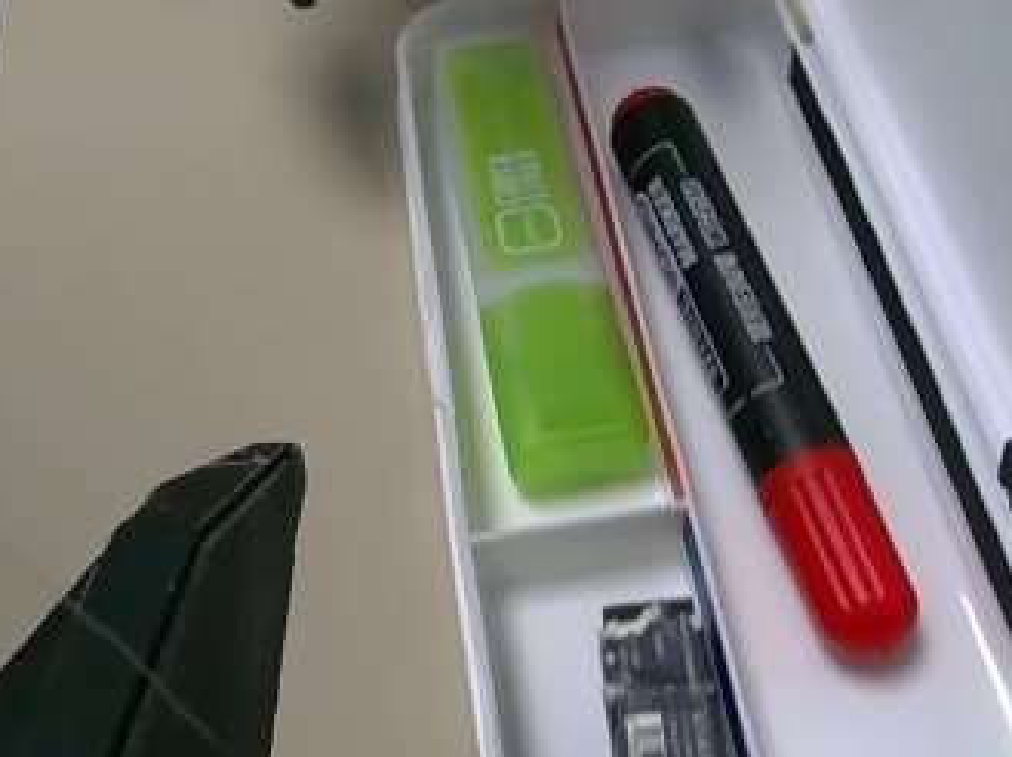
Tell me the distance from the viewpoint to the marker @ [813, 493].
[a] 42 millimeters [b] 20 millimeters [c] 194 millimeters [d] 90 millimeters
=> c
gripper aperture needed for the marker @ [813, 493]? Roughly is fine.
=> 16 millimeters
